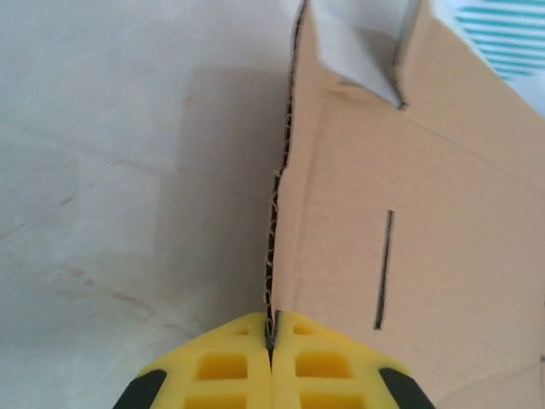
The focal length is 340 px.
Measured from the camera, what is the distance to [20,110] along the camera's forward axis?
77 millimetres

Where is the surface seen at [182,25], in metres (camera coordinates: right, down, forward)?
(-0.025, -0.054, 0.099)

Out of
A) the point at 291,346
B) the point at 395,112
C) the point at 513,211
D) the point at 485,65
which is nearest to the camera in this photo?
the point at 291,346

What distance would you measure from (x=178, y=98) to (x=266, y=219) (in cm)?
5.0

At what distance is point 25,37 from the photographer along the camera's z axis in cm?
7.7

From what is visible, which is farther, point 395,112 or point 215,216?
point 395,112

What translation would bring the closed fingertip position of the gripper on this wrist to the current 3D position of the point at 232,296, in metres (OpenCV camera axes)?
(-0.013, -0.004, 0.021)

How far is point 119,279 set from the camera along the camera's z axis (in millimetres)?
92

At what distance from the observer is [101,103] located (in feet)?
0.285

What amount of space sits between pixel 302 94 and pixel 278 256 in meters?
0.064

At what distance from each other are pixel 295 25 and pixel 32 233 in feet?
0.354

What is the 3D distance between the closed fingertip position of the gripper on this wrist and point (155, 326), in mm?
34

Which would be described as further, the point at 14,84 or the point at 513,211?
the point at 513,211

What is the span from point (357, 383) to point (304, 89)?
10.5cm

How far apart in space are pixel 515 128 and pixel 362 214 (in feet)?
0.554

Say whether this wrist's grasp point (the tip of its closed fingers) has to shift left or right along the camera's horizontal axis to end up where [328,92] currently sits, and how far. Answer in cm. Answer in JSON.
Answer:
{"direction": "right", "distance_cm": 2.4}

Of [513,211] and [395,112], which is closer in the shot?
[395,112]

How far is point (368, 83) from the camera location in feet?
0.493

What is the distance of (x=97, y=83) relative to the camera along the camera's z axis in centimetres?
8.6

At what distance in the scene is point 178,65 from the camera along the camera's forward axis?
0.323ft

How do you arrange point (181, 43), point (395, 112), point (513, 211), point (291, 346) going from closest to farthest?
1. point (291, 346)
2. point (181, 43)
3. point (395, 112)
4. point (513, 211)

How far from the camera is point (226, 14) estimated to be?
0.352 feet

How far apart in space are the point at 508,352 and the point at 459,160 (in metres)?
0.174

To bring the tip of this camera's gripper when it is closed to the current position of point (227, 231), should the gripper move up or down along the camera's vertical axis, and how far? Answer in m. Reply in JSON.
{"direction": "up", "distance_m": 0.027}

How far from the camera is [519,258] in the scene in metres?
0.261

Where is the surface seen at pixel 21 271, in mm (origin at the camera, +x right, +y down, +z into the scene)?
(-58, 16, 78)

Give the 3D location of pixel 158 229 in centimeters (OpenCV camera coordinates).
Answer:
(-3.2, 0.7, 9.8)
